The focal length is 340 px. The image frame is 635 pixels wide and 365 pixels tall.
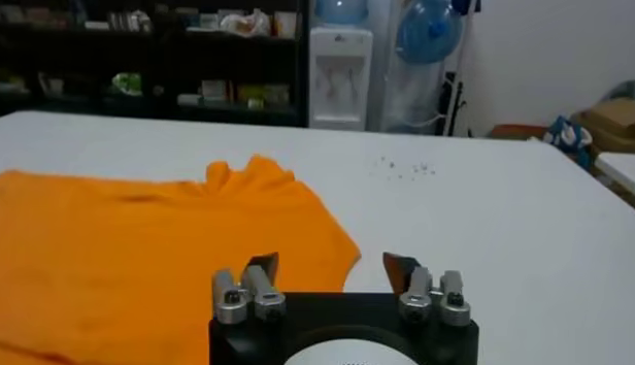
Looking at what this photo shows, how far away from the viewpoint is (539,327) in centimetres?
31.1

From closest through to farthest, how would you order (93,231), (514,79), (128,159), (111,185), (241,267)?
1. (241,267)
2. (93,231)
3. (111,185)
4. (128,159)
5. (514,79)

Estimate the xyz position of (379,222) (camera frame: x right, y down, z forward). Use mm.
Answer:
(82, 52, 446)

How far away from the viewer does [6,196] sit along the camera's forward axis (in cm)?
47.0

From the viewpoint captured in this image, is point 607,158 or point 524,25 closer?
point 607,158

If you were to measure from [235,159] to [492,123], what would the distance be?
6.511 feet

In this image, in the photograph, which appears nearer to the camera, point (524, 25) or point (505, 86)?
point (524, 25)

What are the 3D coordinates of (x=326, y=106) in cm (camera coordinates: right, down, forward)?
(4.6, -39.7, 176.9)

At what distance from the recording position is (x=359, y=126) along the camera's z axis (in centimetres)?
179.3

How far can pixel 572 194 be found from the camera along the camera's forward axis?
516 mm

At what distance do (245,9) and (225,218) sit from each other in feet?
5.833

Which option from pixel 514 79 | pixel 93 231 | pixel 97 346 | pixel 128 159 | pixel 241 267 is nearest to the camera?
pixel 97 346

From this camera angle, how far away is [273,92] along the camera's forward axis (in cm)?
198.3

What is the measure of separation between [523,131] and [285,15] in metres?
1.558

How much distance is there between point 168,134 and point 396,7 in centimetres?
131.5

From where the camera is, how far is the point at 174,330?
11.65 inches

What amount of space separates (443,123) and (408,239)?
5.067 feet

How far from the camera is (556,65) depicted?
1917 mm

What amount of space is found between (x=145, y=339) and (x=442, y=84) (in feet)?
6.606

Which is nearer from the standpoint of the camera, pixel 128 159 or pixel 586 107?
pixel 128 159

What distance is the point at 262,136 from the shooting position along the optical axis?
0.687m

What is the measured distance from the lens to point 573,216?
1.532ft

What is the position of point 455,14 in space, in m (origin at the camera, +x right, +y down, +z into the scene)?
(0.615, -0.748, 1.496)
